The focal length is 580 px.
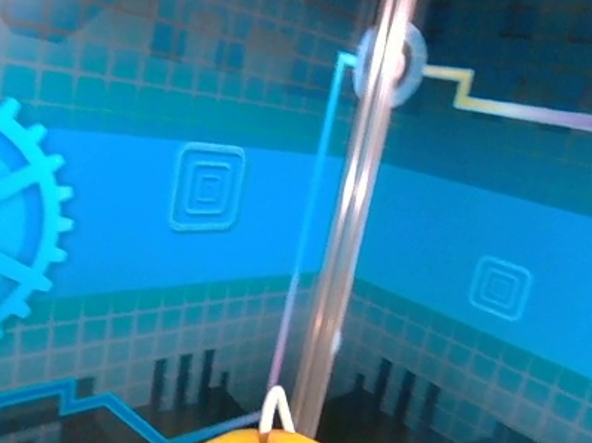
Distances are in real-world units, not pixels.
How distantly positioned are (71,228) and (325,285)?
1.514 feet

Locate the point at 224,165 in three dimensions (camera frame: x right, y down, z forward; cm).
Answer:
(-9.4, -7.3, 75.4)

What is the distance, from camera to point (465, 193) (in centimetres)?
82.5

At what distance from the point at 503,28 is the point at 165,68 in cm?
44.4

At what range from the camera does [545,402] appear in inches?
29.76

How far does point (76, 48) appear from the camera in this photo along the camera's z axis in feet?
1.88

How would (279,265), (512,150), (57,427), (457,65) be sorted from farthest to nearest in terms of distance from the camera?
(279,265)
(457,65)
(512,150)
(57,427)

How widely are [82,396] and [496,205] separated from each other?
1.943 feet

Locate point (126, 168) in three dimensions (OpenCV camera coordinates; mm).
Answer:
(-193, -61, 651)

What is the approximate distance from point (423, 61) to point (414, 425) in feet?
1.79

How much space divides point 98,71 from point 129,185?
0.432 ft

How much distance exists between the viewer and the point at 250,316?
87.0cm

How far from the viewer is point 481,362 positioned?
2.666 ft

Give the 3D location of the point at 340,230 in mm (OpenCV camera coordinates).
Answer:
(70, 15, 941)

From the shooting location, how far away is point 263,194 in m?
0.82

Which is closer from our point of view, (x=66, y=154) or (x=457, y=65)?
(x=66, y=154)

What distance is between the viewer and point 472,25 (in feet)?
2.67

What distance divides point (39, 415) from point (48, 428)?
2.5 cm

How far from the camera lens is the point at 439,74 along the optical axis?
846 millimetres

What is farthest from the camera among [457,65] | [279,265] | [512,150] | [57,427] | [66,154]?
[279,265]

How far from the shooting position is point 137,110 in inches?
25.23

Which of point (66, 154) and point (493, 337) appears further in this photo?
point (493, 337)

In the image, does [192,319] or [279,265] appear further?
[279,265]
